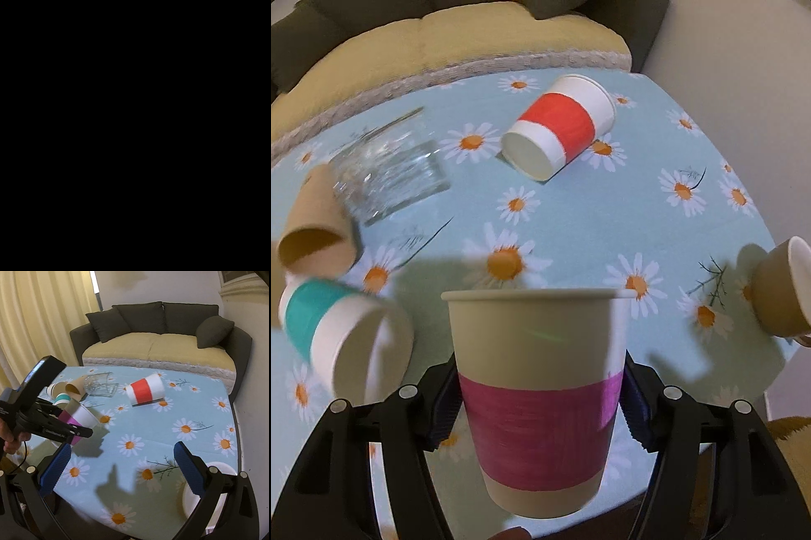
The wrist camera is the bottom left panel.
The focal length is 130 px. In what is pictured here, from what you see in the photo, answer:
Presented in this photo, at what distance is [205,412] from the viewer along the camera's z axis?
0.997 ft

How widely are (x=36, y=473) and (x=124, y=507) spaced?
178 millimetres

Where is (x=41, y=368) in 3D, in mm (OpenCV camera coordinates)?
(-113, -48, 123)

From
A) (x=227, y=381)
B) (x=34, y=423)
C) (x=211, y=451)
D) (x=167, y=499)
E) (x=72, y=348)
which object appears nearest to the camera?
(x=34, y=423)

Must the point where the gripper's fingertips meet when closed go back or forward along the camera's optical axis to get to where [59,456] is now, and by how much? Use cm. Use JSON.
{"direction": "back", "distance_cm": 4.9}

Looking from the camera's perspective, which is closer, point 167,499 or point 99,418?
point 167,499

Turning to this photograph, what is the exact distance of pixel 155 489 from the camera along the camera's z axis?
0.187 metres

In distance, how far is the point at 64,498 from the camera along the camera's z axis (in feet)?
0.571

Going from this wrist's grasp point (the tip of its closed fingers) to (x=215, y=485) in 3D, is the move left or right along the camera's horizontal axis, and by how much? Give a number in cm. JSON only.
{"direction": "right", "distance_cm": 6.2}

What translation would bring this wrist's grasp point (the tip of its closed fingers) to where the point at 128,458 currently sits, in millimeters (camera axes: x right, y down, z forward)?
(2, 66, 113)

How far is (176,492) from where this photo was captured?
17.7 cm

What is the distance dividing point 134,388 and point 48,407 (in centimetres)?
20.7

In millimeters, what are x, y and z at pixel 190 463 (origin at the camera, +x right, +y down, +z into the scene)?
(43, 43, 82)

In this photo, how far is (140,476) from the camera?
21.0 centimetres

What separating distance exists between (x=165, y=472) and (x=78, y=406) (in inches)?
7.83

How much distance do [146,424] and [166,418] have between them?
5.2 cm

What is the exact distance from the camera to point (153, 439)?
0.266 meters

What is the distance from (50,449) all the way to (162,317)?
1.305 m

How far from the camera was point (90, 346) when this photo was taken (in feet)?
3.157

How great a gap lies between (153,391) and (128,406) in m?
0.082

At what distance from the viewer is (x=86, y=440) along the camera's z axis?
28.1 cm

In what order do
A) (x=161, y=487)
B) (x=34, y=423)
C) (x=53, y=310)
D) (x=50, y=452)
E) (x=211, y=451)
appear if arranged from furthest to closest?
(x=53, y=310), (x=50, y=452), (x=211, y=451), (x=161, y=487), (x=34, y=423)

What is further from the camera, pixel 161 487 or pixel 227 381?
pixel 227 381

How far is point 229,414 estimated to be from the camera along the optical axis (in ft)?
0.930

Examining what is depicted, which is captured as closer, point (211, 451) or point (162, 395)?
point (211, 451)

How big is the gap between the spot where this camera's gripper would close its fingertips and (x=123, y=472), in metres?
0.127

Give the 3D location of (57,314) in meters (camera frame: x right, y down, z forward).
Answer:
(-0.698, -0.876, 0.806)
